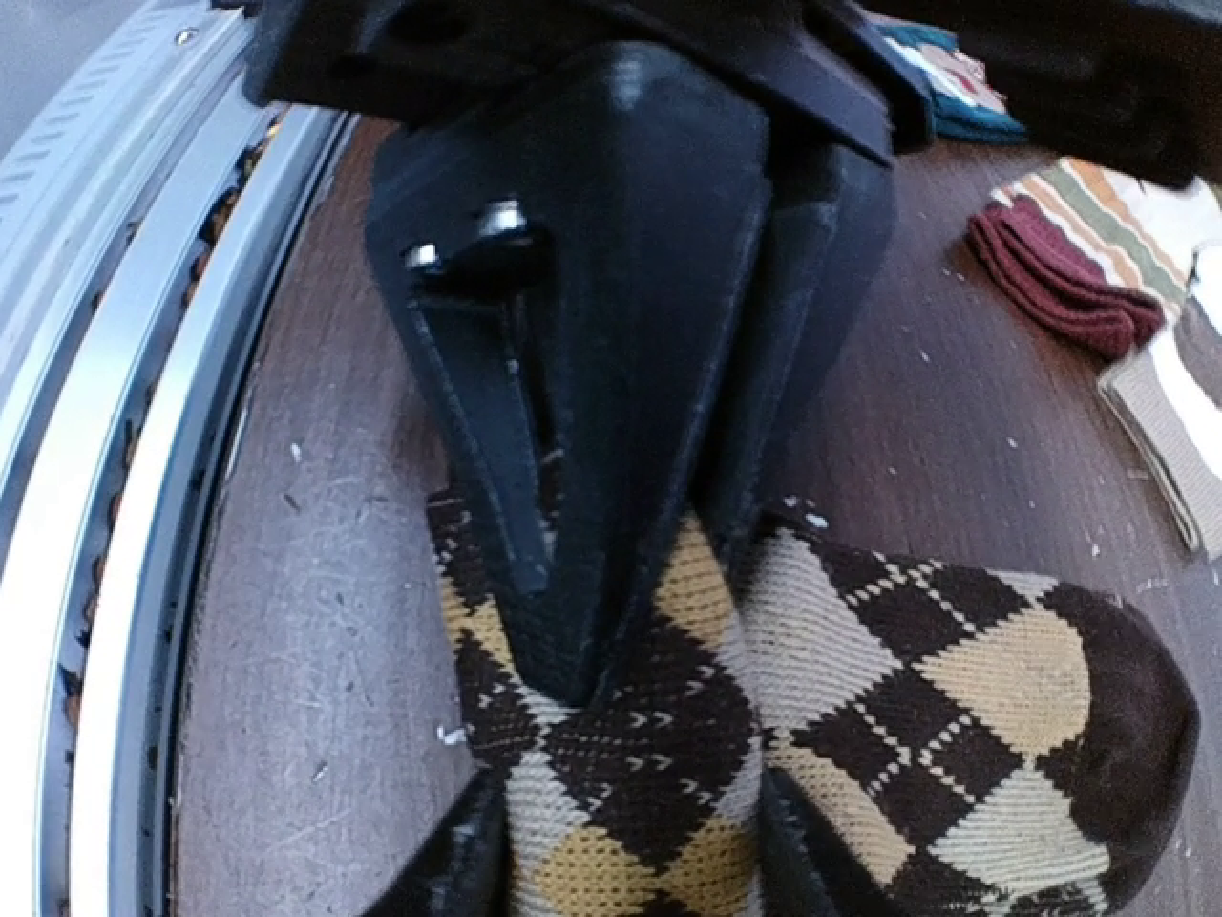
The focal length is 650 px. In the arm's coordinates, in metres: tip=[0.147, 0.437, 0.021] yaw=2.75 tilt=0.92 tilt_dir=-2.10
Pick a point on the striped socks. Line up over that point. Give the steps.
Striped socks: at (1165, 383)
Spot straight below the gripper: (630, 803)
Offset right in the picture: about 0.194 m
Offset up in the picture: about 0.105 m
Picture right, in the arm's axes = (cos(yaw), sin(yaw)) = (cos(2.75), sin(2.75)) = (-0.924, 0.382)
Picture up, in the arm's axes = (-sin(yaw), cos(yaw)) = (-0.382, -0.924)
Move = offset right * picture right + offset up * picture up = 0.194 * (-0.924, 0.382) + 0.105 * (-0.382, -0.924) = (-0.219, -0.023) m
Goal = tip + move = (0.147, 0.437) + (-0.219, -0.023) = (-0.072, 0.414) m
Length of the move = sqrt((-0.219)^2 + (-0.023)^2) = 0.220 m
Lined up before the move (within 0.02 m)? 0.220 >= 0.02, so no
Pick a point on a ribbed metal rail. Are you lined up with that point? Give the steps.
Ribbed metal rail: at (115, 478)
Spot straight below the gripper: (630, 803)
Offset right in the picture: about -0.111 m
Offset up in the picture: about 0.056 m
Picture right, in the arm's axes = (cos(yaw), sin(yaw)) = (cos(2.75), sin(2.75)) = (-0.924, 0.382)
Picture up, in the arm's axes = (-sin(yaw), cos(yaw)) = (-0.382, -0.924)
Move = offset right * picture right + offset up * picture up = -0.111 * (-0.924, 0.382) + 0.056 * (-0.382, -0.924) = (0.081, -0.094) m
Goal = tip + move = (0.147, 0.437) + (0.081, -0.094) = (0.228, 0.343) m
Length of the move = sqrt(0.081^2 + (-0.094)^2) = 0.124 m
Lined up (within 0.02 m)? 0.124 >= 0.02, so no
